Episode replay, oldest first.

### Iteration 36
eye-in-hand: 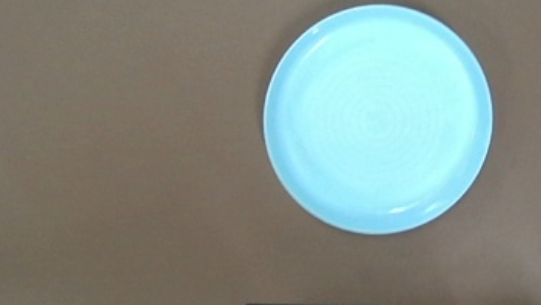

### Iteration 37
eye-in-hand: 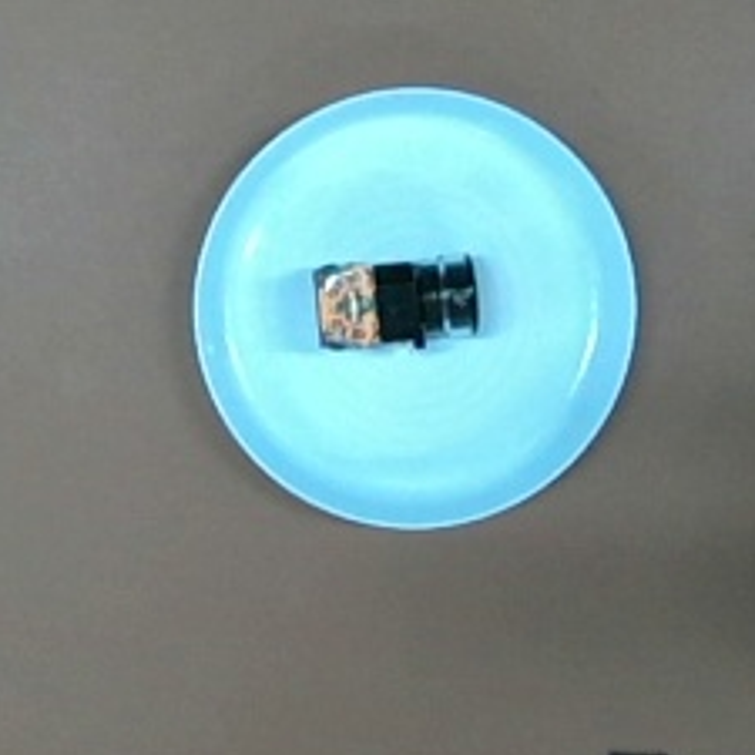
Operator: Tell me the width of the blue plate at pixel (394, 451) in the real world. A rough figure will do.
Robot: about 0.19 metres
